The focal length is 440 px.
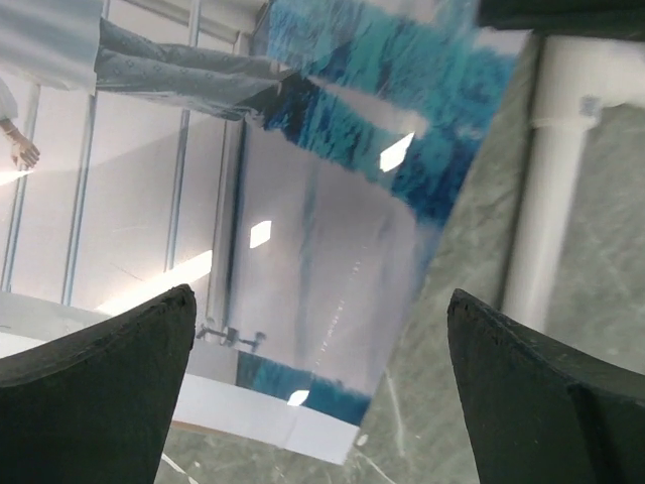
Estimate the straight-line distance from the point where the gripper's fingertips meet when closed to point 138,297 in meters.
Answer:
0.109

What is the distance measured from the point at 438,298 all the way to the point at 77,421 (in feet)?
0.694

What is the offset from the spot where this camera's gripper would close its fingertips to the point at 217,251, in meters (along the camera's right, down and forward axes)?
(-0.051, -0.014, 0.068)

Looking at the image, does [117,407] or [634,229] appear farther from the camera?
[634,229]

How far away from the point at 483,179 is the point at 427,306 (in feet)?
0.267

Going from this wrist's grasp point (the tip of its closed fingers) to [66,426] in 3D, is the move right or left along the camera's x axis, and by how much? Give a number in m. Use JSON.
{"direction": "left", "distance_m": 0.046}

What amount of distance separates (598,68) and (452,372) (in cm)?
19.1

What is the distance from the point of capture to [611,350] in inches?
12.03

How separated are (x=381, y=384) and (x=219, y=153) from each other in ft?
0.532

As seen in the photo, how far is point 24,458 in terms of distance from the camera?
70 millimetres

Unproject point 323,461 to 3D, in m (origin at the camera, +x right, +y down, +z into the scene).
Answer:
(0.001, 0.133, 0.262)

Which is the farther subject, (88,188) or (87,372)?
(88,188)

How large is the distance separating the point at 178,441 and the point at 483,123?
0.221 metres

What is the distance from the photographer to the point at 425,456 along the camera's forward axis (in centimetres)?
28.0

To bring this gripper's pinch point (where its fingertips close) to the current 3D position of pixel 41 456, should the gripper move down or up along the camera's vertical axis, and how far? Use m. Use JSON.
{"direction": "down", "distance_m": 0.018}

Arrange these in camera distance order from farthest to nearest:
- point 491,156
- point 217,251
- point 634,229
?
point 634,229
point 491,156
point 217,251

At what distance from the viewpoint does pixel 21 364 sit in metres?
0.082

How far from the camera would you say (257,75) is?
0.205m

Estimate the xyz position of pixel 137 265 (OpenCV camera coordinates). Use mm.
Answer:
(-88, 11, 210)

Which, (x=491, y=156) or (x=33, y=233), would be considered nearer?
(x=33, y=233)

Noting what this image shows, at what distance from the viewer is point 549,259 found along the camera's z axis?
0.243 metres

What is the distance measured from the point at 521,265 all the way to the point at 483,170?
2.36 inches

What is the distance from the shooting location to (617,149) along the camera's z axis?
273 millimetres

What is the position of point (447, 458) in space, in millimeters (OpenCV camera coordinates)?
(84, 145, 285)

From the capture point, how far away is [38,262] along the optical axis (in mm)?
199

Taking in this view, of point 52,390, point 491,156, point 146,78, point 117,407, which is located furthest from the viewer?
point 491,156

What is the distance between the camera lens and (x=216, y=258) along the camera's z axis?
218 millimetres
